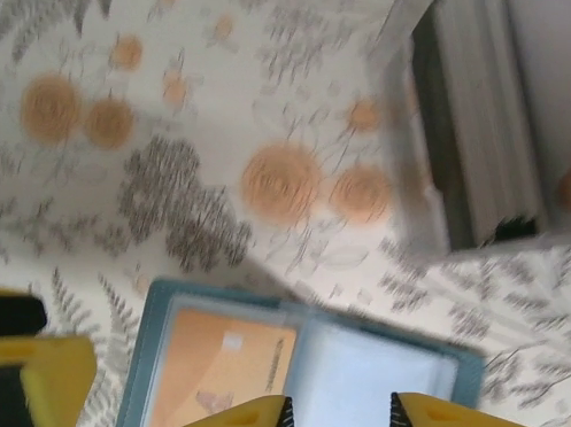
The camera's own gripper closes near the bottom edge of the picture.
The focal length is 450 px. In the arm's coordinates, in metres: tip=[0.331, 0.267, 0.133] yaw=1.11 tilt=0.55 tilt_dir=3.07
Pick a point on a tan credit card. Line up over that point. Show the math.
Tan credit card: at (222, 362)
Where the gripper would land: (396, 338)
Gap right in the image ≈ -0.075 m
Gap up in the image ≈ -0.008 m
Image right, in the arm's axes = (cos(yaw), sin(yaw)) = (cos(1.11), sin(1.11)) = (0.445, 0.896)
Image up, in the arm's axes = (-sin(yaw), cos(yaw)) = (-0.896, 0.445)
Move = gap right · image right + gap up · image up = -0.075 · (0.445, 0.896) + (-0.008) · (-0.896, 0.445) = (-0.026, -0.071) m
New position = tip + move = (0.331, 0.267) + (-0.026, -0.071) = (0.305, 0.196) m
Distance to move = √((-0.026)² + (-0.071)²) = 0.076 m
Already lined up (within 0.02 m)? 0.076 ≥ 0.02, so no
